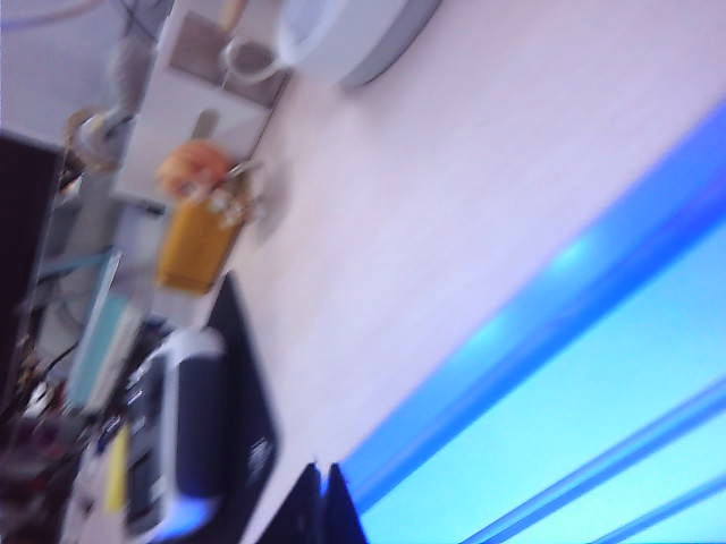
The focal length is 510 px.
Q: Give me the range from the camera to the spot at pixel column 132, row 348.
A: 69.3 centimetres
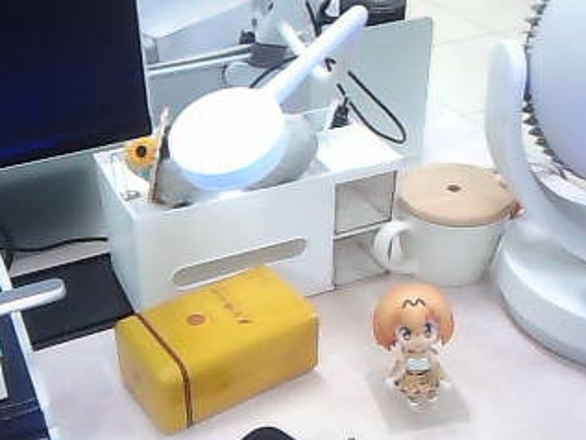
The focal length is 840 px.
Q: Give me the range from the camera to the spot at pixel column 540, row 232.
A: 72.4 centimetres
